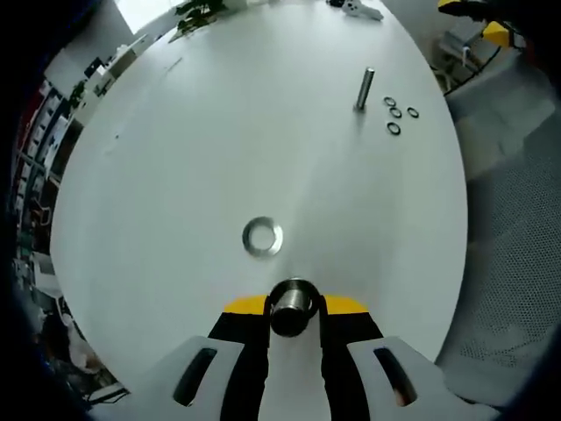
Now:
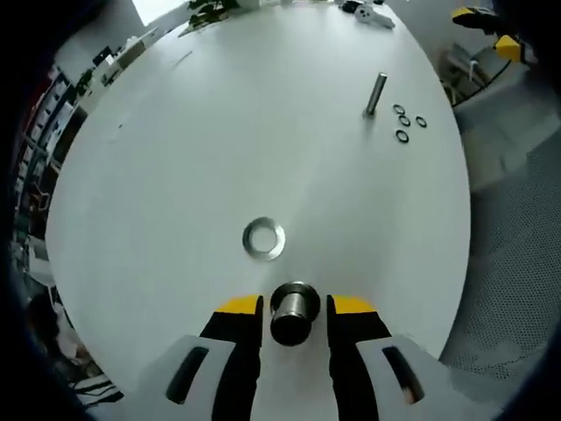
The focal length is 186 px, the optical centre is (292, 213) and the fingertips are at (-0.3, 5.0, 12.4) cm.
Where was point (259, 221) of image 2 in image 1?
[257, 220]
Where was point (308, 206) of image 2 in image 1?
[305, 205]
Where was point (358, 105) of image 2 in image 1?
[347, 100]
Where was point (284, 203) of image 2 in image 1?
[281, 204]
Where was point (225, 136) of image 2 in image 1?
[221, 140]
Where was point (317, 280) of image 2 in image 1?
[317, 276]
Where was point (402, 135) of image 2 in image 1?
[394, 127]
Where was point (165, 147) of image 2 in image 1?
[163, 155]
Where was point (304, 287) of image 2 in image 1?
[303, 282]
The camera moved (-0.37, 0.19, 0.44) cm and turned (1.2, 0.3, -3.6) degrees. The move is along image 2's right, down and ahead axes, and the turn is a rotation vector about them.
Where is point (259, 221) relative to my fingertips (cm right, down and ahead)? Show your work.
Match in image 1: (257, 220)
Lens distortion: small
Corrected for the turn = (257, 220) rotated by (-1.2, -0.3, 3.6) degrees = (255, 222)
Parallax in x = 255 - 259 = -4 px, too small to triangulate
Depth ≈ 15.9 cm
Right of the camera = (x - centre x) · depth / focal length = (259 - 292) · 15.9 / 186 = -2.8 cm
Down from the camera = (y - centre y) · depth / focal length = (221 - 213) · 15.9 / 186 = 0.7 cm
Offset = (right, down, depth) - fingertips = (-2.8, 0.7, 15.9) - (-0.3, 5.0, 12.4) = (-2.5, -4.3, 3.5) cm
Between the fingers? no
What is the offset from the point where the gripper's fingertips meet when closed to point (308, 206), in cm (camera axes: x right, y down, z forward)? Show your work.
Match in image 1: (305, 205)
Lens distortion: small
Corrected for the turn = (305, 205) rotated by (-1.2, -0.3, 3.6) degrees = (304, 210)
Parallax in x = 304 - 308 = -4 px, too small to triangulate
Depth ≈ 16.1 cm
Right of the camera = (x - centre x) · depth / focal length = (308 - 292) · 16.1 / 186 = 1.4 cm
Down from the camera = (y - centre y) · depth / focal length = (206 - 213) · 16.1 / 186 = -0.6 cm
Offset = (right, down, depth) - fingertips = (1.4, -0.6, 16.1) - (-0.3, 5.0, 12.4) = (1.7, -5.6, 3.7) cm
Between the fingers? no
